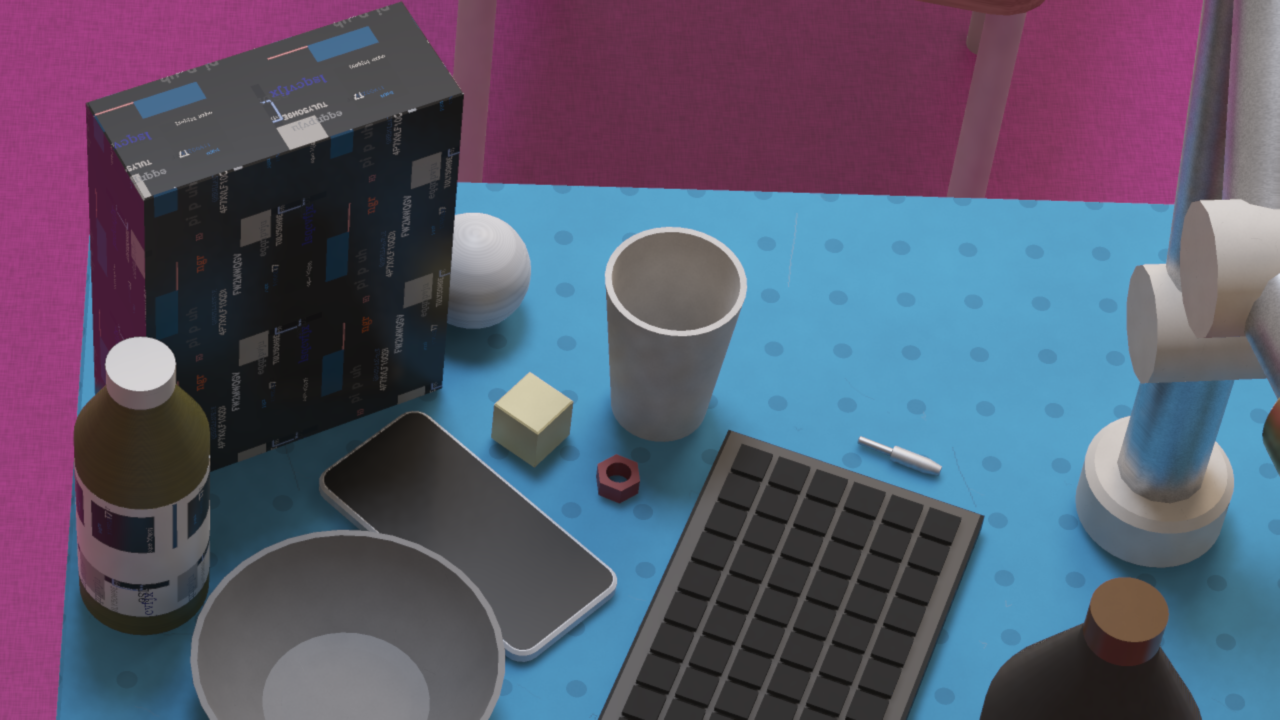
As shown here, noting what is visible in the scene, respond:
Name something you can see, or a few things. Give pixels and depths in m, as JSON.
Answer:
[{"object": "cup", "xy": [669, 328], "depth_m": 1.967}, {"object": "bottle", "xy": [142, 494], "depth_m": 1.781}]

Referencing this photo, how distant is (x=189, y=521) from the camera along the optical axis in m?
1.813

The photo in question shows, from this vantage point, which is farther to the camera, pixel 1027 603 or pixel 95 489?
pixel 1027 603

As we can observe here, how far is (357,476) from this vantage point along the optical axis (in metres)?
1.922

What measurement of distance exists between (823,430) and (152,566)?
1.142 ft

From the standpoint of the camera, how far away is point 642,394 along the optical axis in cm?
193.0

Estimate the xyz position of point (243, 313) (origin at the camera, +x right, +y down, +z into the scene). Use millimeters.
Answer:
(-180, -21, 1846)

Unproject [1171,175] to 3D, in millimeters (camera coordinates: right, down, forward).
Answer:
(443, -154, 3379)

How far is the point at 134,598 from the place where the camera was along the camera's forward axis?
1.841 meters

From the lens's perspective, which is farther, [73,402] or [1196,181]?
[73,402]

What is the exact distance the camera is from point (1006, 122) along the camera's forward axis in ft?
11.160

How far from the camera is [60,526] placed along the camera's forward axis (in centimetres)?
305.6

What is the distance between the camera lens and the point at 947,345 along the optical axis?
2015 millimetres

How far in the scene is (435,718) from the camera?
184.0cm

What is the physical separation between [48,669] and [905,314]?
113.2 centimetres

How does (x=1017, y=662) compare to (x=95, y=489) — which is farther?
(x=95, y=489)

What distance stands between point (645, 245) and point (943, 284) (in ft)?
0.623

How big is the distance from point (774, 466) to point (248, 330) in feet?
0.869
